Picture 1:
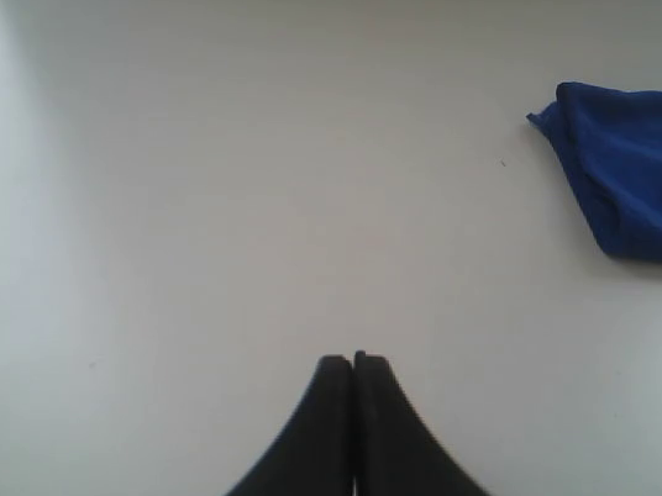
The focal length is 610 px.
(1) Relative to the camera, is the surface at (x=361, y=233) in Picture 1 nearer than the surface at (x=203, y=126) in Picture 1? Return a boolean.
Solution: true
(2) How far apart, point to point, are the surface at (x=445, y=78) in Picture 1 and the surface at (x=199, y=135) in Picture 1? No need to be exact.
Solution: 21 cm
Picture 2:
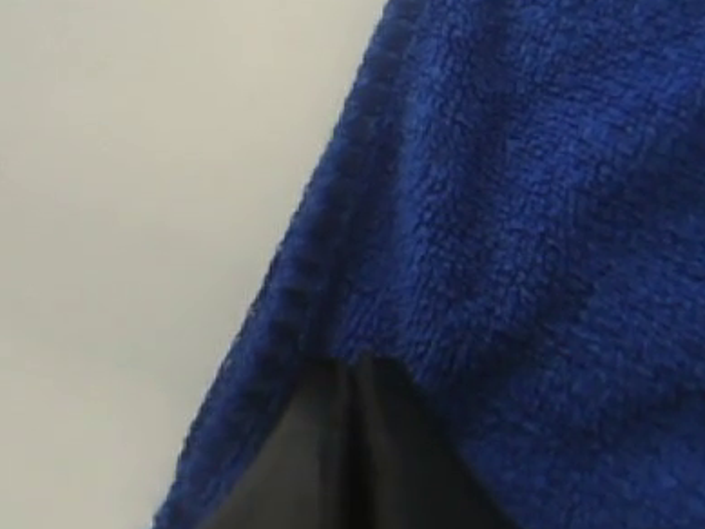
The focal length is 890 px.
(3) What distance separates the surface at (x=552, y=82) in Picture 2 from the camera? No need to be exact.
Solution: 14 cm
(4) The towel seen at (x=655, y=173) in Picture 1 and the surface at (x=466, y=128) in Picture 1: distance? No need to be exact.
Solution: 13 cm
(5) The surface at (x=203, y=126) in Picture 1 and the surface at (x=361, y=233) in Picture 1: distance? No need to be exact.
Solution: 16 cm
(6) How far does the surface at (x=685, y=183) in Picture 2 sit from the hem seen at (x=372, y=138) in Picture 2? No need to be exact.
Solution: 5 cm
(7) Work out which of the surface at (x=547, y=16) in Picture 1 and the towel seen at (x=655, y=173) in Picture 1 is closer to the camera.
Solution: the towel seen at (x=655, y=173) in Picture 1
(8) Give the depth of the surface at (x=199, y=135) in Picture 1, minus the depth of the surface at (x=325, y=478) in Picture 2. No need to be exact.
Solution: 33 cm
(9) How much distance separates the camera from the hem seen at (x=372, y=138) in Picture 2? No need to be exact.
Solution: 14 cm
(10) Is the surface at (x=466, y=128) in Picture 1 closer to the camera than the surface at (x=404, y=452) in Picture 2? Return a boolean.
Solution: false
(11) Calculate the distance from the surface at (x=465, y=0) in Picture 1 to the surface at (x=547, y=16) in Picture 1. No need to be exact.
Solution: 8 cm
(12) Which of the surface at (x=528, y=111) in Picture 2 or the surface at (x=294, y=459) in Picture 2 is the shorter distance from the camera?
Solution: the surface at (x=294, y=459) in Picture 2
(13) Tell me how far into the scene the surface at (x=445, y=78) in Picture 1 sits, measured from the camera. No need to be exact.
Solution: 49 cm
